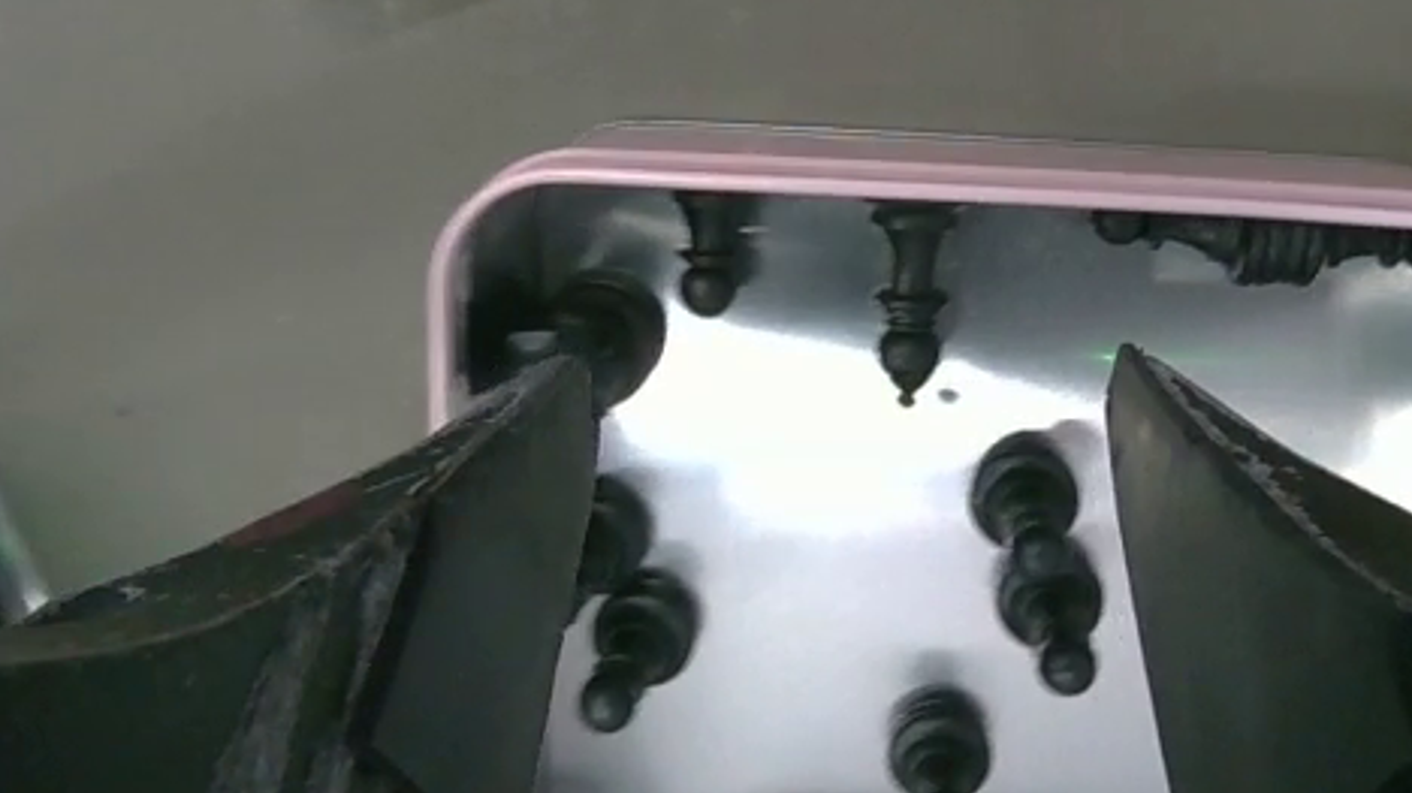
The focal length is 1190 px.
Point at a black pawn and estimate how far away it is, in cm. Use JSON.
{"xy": [936, 740], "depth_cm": 23.8}
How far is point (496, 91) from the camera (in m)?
0.224
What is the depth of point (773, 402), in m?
0.231
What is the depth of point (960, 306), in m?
0.225
